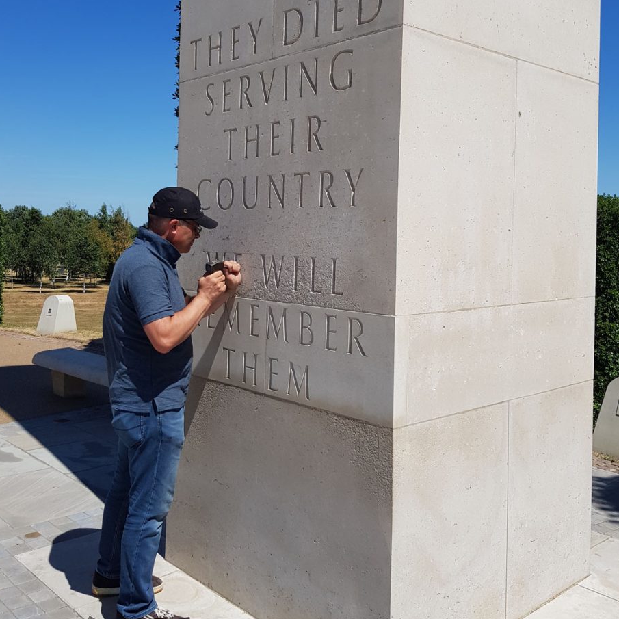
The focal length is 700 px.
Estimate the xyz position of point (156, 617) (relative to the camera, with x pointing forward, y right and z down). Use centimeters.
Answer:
(340, -74, 148)

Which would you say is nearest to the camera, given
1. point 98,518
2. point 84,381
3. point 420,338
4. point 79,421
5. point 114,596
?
point 420,338

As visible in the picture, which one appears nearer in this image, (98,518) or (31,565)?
(31,565)

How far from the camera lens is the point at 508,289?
135 inches

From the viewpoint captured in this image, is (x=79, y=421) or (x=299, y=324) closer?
(x=299, y=324)

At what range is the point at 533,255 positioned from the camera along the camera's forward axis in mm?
3557

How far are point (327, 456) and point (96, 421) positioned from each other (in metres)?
5.35

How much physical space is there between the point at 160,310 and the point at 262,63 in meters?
1.36

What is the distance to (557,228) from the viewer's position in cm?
370

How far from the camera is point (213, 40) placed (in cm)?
384

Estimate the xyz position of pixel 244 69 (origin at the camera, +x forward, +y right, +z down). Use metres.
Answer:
(3.64, -0.34, -1.25)

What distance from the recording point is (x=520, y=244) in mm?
3471

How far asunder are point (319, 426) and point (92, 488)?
10.3 ft

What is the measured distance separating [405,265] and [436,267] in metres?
0.20

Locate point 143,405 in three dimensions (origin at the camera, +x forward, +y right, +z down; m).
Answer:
(3.36, -0.79, 0.46)

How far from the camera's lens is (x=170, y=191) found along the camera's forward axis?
3.41 meters

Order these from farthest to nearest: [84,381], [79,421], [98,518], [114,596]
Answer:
[84,381] → [79,421] → [98,518] → [114,596]

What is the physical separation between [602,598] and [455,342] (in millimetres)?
1800

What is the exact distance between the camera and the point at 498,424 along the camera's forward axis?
3.43m

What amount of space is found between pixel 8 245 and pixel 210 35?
42576 mm

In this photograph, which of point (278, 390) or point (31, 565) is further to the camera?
point (31, 565)

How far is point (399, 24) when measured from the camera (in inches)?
113

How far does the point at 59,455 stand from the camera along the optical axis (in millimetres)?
6564
